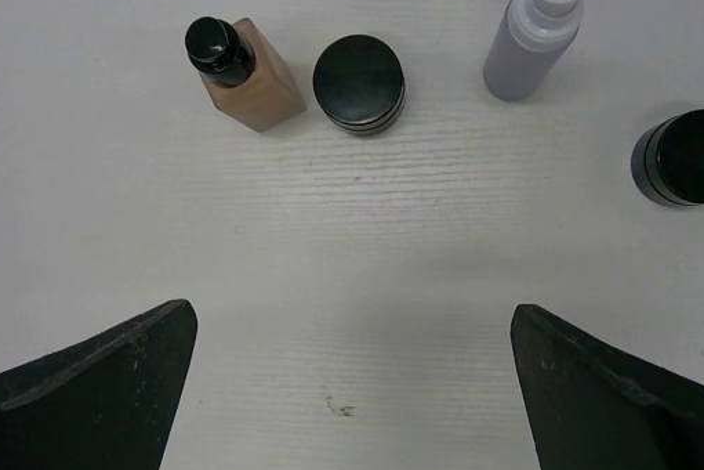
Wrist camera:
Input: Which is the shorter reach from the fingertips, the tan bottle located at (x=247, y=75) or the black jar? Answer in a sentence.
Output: Among the tan bottle located at (x=247, y=75) and the black jar, the end effector's fingertips are closer to the tan bottle.
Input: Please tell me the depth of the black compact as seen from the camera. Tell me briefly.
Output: The black compact is at a depth of 26.1 cm.
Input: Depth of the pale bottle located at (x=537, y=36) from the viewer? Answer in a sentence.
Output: The distance from the camera to the pale bottle located at (x=537, y=36) comes out to 20.5 cm.
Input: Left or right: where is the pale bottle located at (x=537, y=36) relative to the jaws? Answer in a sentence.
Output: Relative to the end effector, the pale bottle located at (x=537, y=36) falls on the right.
